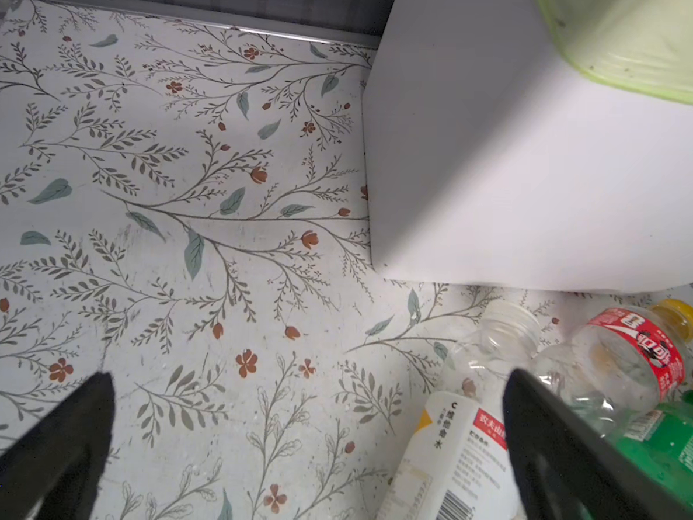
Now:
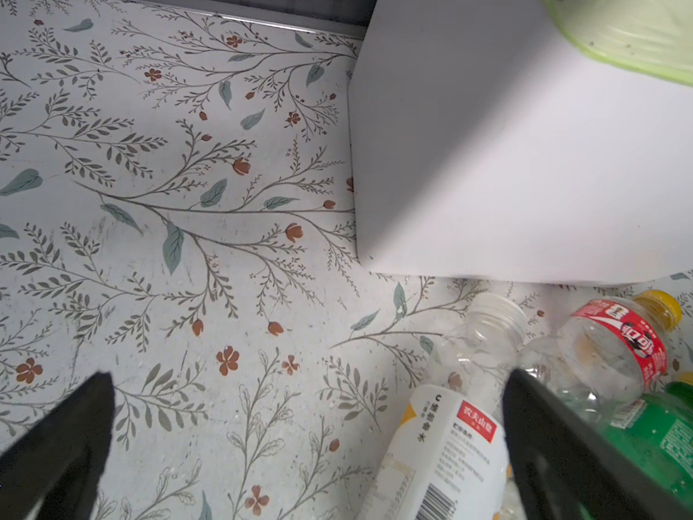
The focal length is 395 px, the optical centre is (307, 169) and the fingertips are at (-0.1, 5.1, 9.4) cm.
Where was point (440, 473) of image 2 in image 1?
[457, 480]
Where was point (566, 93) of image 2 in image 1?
[569, 112]
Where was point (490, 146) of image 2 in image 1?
[498, 159]
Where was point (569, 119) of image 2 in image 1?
[574, 135]
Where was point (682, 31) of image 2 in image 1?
[677, 57]
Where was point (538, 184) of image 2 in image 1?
[546, 195]
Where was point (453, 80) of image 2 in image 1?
[462, 95]
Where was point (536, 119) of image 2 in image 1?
[541, 135]
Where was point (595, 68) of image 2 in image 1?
[596, 89]
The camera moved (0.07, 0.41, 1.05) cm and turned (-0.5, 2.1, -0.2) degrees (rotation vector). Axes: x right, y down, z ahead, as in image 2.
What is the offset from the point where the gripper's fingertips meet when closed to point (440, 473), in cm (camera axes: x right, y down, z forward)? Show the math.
Same point in image 1: (457, 480)
Lens distortion: small
Corrected for the turn = (457, 480) rotated by (0.5, -2.1, 0.2) degrees = (439, 471)
Parallax in y = 471 - 473 = -2 px, too small to triangulate
Depth ≈ 21.7 cm
Right of the camera ≈ 7.3 cm
Down from the camera ≈ 15.6 cm
From the fingertips = (right, down, depth) - fingertips = (7.3, 15.6, 21.7) - (-0.1, 5.1, 9.4) = (7.4, 10.5, 12.3) cm
Between the fingers? no
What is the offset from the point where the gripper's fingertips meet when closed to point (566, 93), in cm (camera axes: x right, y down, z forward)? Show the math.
Same point in image 1: (569, 112)
Lens distortion: small, but non-square pixels can throw off triangulation
Depth ≈ 13.9 cm
Right of the camera ≈ 9.2 cm
Down from the camera ≈ -2.5 cm
From the fingertips = (right, down, depth) - fingertips = (9.2, -2.5, 13.9) - (-0.1, 5.1, 9.4) = (9.3, -7.6, 4.5) cm
Between the fingers? no
